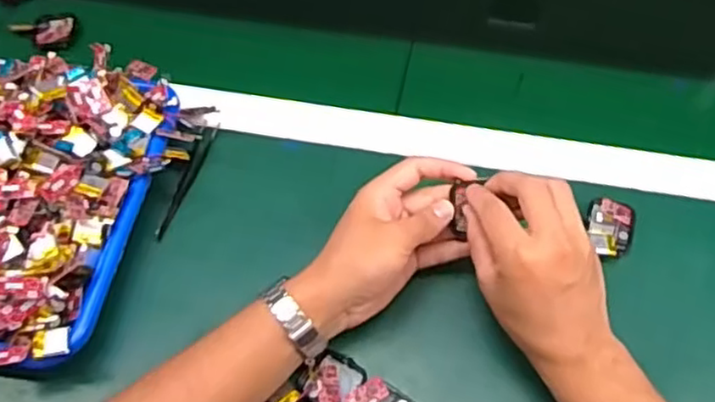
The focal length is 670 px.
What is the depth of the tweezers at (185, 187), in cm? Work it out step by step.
Opposite edges: (211, 127), (157, 241)
Real size across the line of sight ≈ 10.7 cm
Size in the image = √((211 − 157)² + (241 − 127)²) = 126 px
Distance from the camera = focal length × real size / size in the image = 670 × 10.7 / 126 = 56.9 cm
